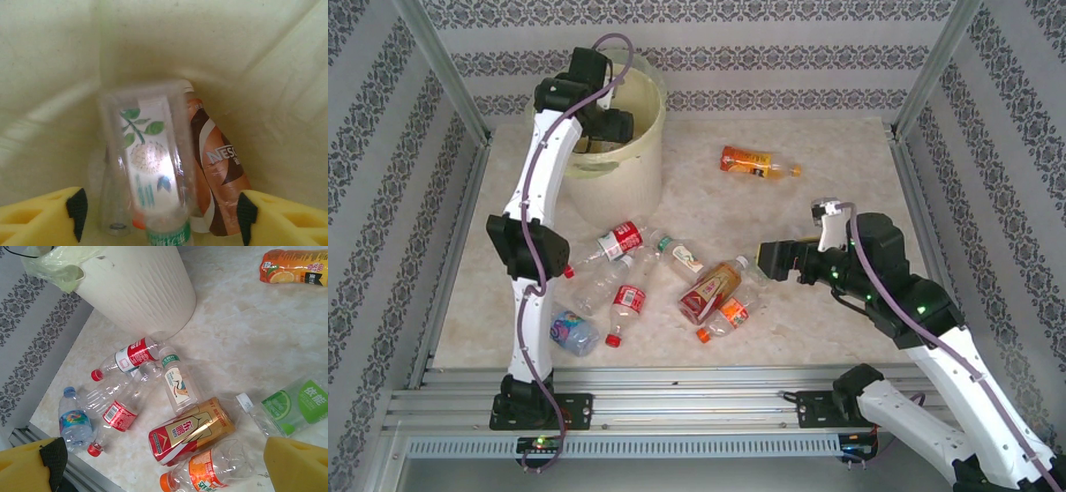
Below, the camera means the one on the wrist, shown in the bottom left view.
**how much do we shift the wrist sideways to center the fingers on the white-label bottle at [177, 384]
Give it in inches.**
For the white-label bottle at [177, 384]: 1.0 inches right.

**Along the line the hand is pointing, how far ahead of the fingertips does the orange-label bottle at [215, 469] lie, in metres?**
Roughly 0.125 metres.

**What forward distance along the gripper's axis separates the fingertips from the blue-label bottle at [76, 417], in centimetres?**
The blue-label bottle at [76, 417] is 31.5 centimetres ahead.

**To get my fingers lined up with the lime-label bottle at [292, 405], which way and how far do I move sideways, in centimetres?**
17.5 centimetres right, approximately.

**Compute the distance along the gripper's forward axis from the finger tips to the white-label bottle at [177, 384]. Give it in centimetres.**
26.2 centimetres more.

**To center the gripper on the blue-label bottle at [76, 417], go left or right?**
For the blue-label bottle at [76, 417], it's left.

